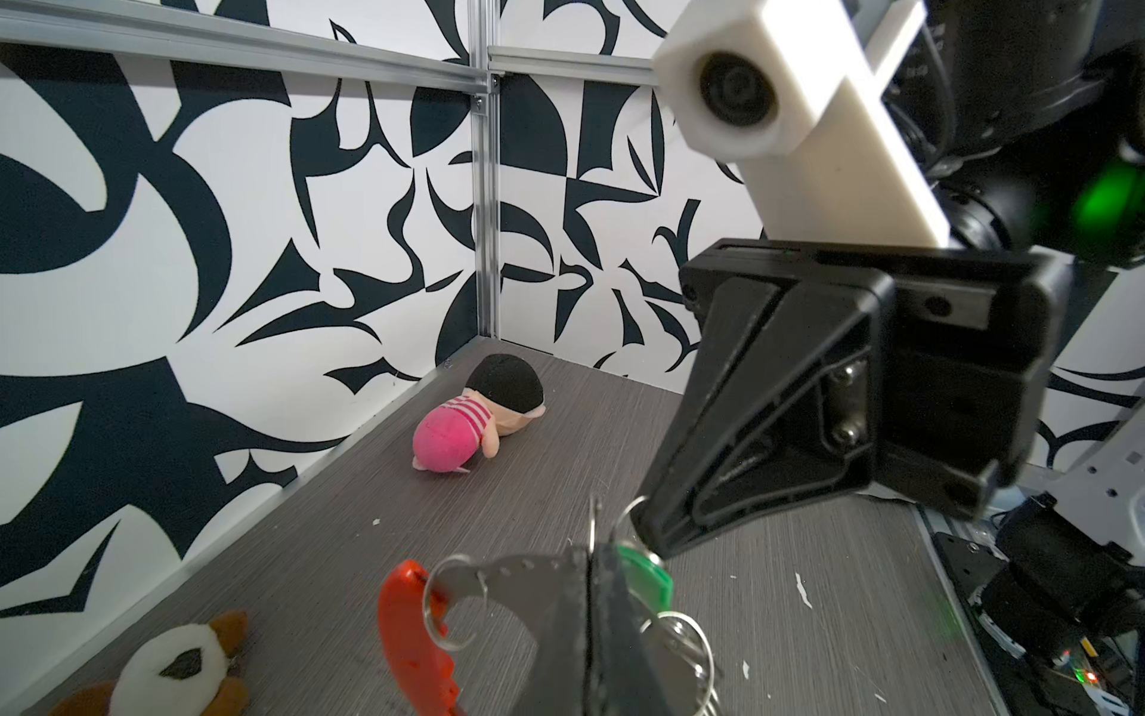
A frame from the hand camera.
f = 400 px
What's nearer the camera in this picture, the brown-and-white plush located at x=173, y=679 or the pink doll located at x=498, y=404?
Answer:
The brown-and-white plush sits closer.
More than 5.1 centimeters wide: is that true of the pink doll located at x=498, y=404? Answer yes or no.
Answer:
yes
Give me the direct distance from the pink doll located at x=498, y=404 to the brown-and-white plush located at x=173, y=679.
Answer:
About 334 millimeters apart.
